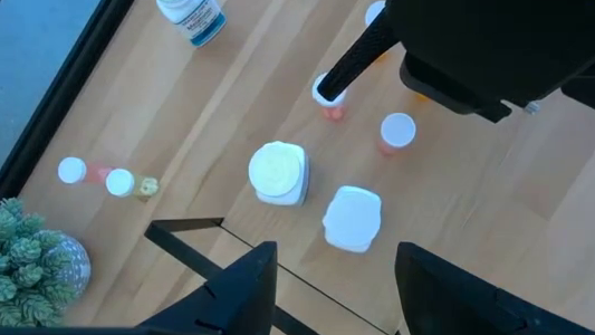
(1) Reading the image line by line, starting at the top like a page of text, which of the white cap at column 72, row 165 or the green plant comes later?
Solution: the green plant
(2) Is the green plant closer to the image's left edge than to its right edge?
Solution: yes
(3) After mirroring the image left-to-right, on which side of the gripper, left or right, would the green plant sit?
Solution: right
